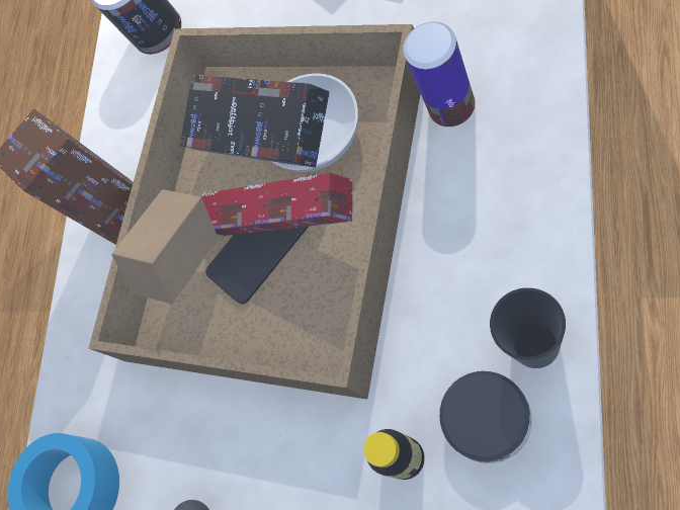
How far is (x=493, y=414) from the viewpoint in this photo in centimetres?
75.4

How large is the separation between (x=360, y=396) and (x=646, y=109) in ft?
3.962

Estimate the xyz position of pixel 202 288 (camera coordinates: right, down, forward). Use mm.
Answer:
(-160, 40, 929)

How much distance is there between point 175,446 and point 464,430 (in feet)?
1.076

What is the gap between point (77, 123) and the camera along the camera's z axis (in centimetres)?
221.1

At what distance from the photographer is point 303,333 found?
2.864ft

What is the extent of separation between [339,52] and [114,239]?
0.349m

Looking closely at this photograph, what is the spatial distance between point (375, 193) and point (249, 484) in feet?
1.093

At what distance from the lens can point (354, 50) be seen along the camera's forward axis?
0.925 metres

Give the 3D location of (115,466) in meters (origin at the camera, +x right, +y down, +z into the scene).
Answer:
(-0.251, 0.238, 0.890)

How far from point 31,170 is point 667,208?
1295 mm

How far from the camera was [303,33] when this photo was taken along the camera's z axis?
0.911 meters

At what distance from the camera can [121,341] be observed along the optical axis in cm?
90.7

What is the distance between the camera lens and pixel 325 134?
3.082 ft

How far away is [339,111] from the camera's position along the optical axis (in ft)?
3.081

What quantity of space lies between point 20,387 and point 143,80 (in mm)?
1219

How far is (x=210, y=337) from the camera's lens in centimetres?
90.6

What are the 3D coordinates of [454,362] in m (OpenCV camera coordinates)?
(0.117, 0.110, 0.816)
